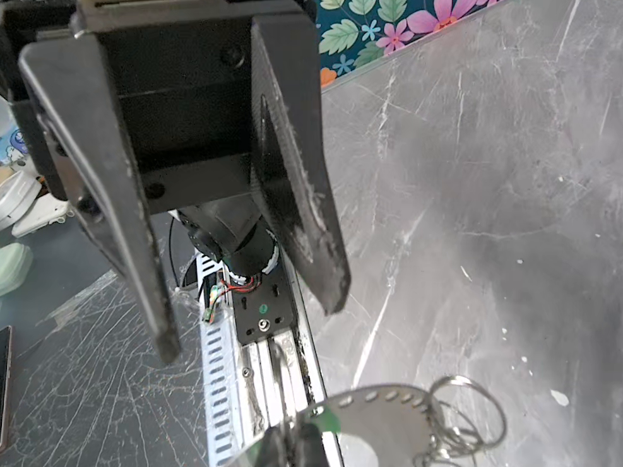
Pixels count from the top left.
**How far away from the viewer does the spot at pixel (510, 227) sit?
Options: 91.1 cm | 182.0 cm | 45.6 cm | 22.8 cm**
45.6 cm

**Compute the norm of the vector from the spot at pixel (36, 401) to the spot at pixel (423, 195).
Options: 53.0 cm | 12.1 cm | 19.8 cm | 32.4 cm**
53.0 cm

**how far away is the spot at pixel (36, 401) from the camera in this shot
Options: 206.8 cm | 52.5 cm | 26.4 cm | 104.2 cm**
52.5 cm

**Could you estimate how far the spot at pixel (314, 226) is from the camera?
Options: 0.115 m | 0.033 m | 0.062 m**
0.115 m

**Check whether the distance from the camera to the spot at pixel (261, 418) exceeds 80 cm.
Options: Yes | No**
No

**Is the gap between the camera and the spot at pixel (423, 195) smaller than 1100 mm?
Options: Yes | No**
Yes

